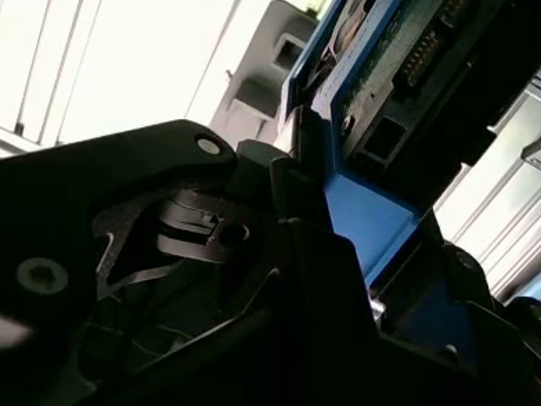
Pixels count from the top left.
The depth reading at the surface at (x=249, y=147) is 13 centimeters.
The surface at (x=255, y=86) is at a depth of 49 centimeters.
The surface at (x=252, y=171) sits 12 centimeters from the camera.
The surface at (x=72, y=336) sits 7 centimeters from the camera.
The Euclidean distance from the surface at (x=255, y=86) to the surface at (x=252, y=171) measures 38 centimeters.
